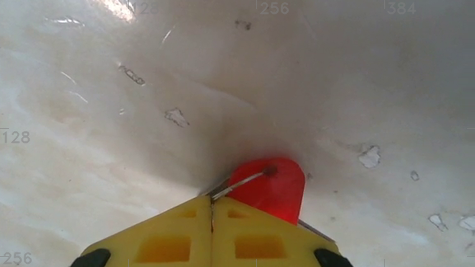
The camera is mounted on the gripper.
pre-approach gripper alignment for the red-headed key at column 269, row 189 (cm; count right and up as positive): 1.5, 1.0
